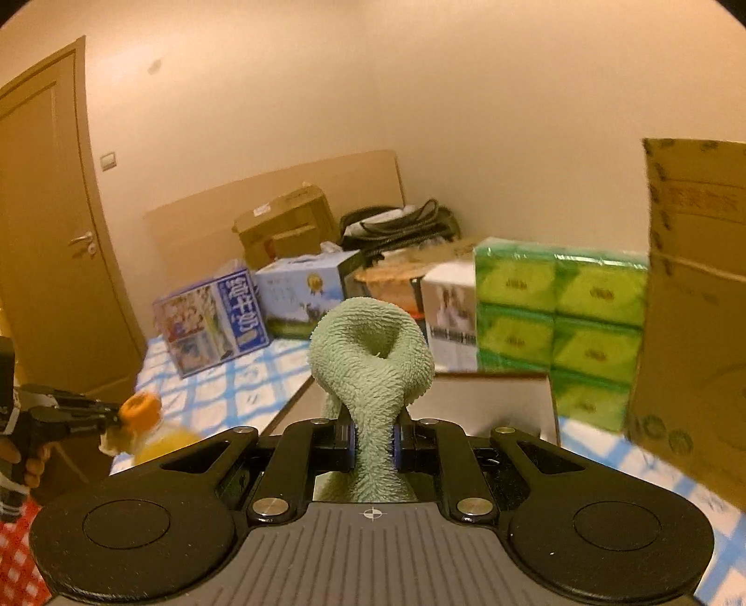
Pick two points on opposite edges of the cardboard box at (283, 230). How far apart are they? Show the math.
True size ≈ 41.5 cm
Edge pixels: (243, 248), (330, 210)
Apparent size = sqrt((330 - 243)^2 + (248 - 210)^2) = 95 px
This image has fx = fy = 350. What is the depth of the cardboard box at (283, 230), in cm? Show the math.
Distance = focal length * true size / apparent size = 350 * 41.5 / 95 = 152.9 cm
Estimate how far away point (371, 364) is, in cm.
11.9
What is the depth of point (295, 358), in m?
0.846
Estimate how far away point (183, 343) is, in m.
0.836
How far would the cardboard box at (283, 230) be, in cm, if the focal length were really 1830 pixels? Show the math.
Distance = focal length * true size / apparent size = 1830 * 41.5 / 95 = 799.4 cm
